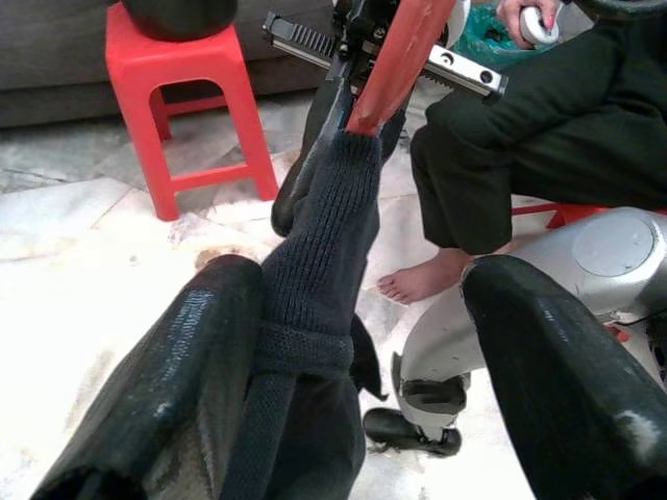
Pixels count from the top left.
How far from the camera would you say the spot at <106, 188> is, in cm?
About 119.8 centimeters.
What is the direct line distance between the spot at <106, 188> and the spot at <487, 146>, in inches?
About 41.9 inches.
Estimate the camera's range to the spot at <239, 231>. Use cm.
About 111.4 centimeters.
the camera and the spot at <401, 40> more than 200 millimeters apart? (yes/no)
No.
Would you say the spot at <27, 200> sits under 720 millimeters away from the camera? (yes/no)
No.
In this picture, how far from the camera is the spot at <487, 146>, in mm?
About 586 millimeters.
